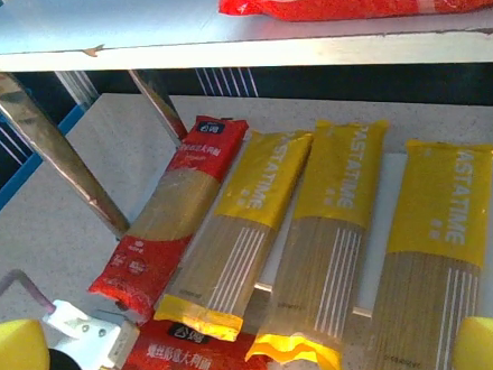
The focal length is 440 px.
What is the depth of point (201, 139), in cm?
58.8
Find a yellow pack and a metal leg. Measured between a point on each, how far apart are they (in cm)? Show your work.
Yellow pack: pixel (316, 277), depth ≈ 40.5 cm
Metal leg: pixel (6, 92), depth ≈ 39.1 cm
Difference in the image plane ≈ 32.7 cm
Depth difference = 40.5 - 39.1 = 1.4 cm
Total distance = √(difference in the image plane² + depth difference²) = √(32.7² + 1.4²) = 32.7 cm
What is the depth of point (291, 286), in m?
0.408
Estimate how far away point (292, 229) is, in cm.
45.8
